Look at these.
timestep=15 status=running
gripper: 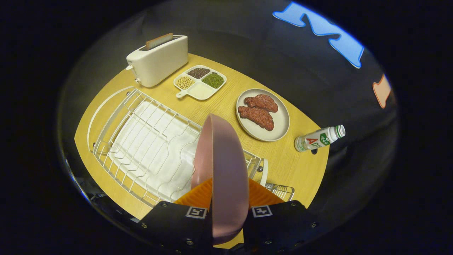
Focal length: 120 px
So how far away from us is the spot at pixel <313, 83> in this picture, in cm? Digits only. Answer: 32.9
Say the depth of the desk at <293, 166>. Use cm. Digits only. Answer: 33.2
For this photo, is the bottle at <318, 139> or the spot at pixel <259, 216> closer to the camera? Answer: spot at pixel <259, 216>
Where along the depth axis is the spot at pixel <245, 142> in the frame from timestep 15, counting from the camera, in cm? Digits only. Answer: 32.7
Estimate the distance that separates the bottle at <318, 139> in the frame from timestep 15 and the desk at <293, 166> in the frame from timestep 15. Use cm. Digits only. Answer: 13.4
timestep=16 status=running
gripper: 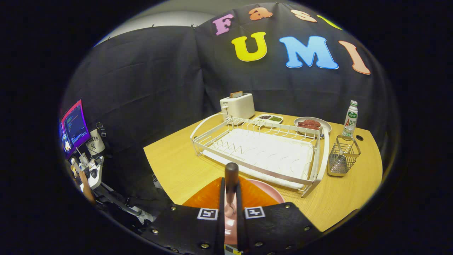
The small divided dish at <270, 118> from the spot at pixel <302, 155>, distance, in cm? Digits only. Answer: 38.5
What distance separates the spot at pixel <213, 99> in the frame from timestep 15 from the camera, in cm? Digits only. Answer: 36.2
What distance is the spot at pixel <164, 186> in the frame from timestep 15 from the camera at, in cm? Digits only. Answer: 22.7
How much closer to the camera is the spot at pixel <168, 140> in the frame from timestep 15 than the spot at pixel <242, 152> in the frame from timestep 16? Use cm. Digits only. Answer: 9.3
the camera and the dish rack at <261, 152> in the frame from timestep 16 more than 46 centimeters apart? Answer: no
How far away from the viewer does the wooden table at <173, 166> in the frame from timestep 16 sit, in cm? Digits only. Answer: 33.5
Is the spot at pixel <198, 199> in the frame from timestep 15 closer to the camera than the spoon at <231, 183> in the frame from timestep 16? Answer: yes
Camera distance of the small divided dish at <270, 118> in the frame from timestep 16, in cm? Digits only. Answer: 64.5
